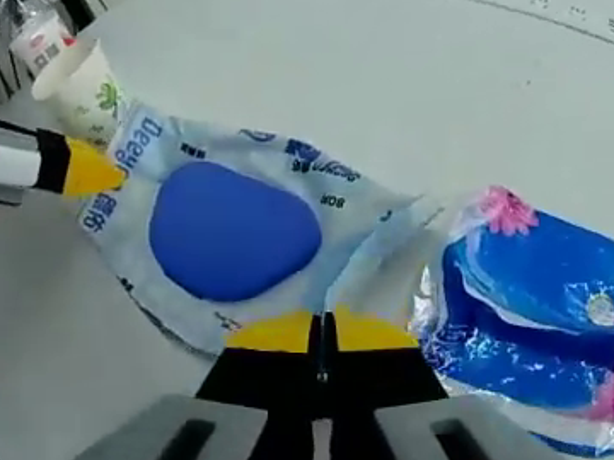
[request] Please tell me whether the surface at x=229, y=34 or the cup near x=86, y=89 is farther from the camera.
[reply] the surface at x=229, y=34
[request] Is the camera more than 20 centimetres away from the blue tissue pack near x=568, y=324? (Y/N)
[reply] N
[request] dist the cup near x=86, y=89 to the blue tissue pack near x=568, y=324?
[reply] 30.6 centimetres
